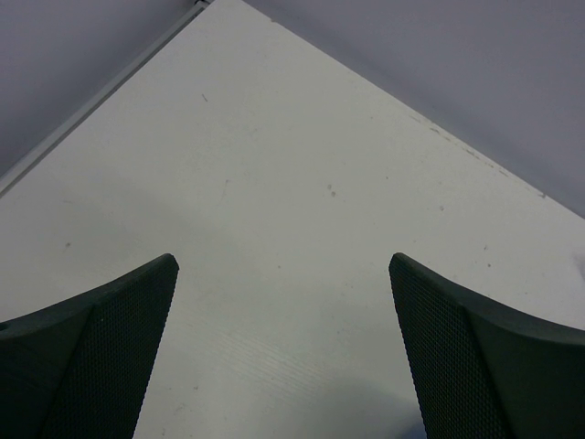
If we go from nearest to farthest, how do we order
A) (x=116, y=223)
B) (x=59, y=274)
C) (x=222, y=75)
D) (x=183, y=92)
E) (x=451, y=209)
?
(x=59, y=274) < (x=116, y=223) < (x=183, y=92) < (x=222, y=75) < (x=451, y=209)

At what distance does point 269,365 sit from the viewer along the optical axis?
37.4cm

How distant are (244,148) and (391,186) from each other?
222mm

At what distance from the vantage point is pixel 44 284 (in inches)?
13.29

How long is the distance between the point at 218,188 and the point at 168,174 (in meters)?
0.061

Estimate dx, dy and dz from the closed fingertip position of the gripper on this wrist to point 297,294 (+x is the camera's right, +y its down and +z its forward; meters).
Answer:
(0.007, 0.059, 0.268)

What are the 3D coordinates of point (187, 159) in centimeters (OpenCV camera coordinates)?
(-13.7, -7.8, 44.0)

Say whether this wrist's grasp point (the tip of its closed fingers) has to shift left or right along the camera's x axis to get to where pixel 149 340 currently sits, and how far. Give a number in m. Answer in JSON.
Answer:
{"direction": "left", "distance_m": 0.046}

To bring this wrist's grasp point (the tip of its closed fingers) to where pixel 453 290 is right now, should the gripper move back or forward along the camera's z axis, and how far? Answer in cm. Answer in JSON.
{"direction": "back", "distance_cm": 4.7}

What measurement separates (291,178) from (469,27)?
344 mm

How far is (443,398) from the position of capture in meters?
0.098

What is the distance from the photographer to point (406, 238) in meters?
0.500

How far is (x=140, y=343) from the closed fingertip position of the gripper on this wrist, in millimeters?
56

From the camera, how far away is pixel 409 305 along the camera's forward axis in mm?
129

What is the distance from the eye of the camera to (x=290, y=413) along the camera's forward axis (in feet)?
1.189

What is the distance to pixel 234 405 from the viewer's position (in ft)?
1.146

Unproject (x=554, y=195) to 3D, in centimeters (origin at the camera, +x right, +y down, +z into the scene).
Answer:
(47.1, -5.0, 64.9)

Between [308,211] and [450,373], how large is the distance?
0.377m

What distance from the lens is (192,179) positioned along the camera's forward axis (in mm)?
431

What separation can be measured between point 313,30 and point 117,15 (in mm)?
311

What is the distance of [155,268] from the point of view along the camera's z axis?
138 millimetres

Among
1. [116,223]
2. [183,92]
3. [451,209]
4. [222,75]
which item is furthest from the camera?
[451,209]

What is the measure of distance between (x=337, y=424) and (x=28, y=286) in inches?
13.21

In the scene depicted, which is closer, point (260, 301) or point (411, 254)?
point (260, 301)

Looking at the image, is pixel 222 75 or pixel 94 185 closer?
pixel 94 185

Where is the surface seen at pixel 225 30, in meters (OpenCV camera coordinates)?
(-0.113, -0.297, 0.547)

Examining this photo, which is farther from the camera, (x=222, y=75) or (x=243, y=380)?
(x=222, y=75)
